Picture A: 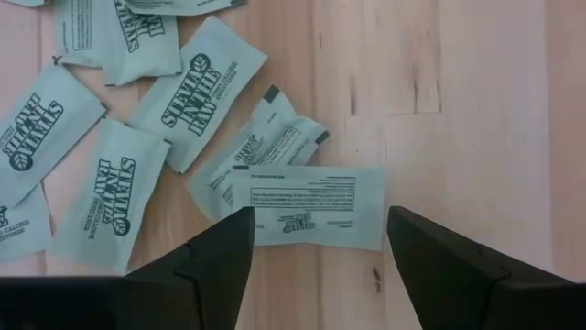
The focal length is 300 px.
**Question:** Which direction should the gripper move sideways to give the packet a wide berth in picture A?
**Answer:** right

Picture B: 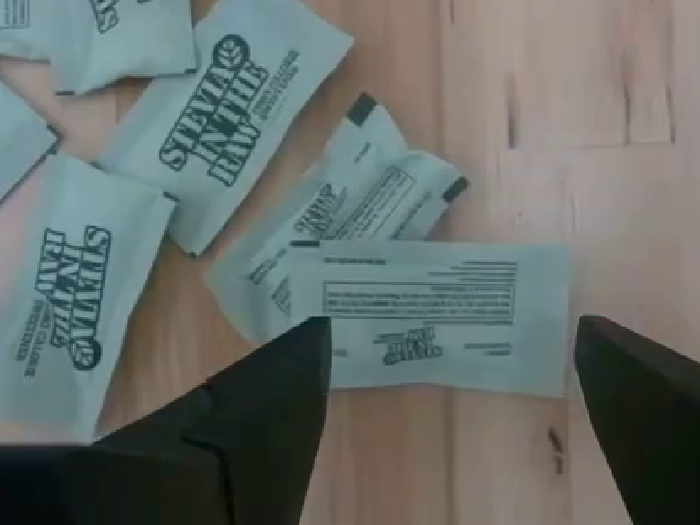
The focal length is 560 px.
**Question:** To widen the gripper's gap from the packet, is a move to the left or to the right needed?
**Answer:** right

